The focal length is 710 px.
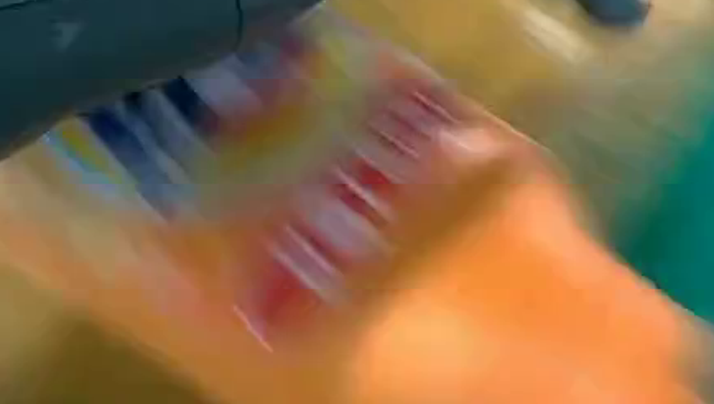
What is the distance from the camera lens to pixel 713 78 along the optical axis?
9.33 inches

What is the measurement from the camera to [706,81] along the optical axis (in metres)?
0.24

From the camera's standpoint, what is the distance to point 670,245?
0.690 ft

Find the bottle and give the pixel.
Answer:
(405, 280)

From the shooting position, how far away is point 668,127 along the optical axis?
0.23 metres

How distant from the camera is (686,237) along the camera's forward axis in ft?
0.69

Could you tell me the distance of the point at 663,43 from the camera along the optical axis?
24.2 centimetres
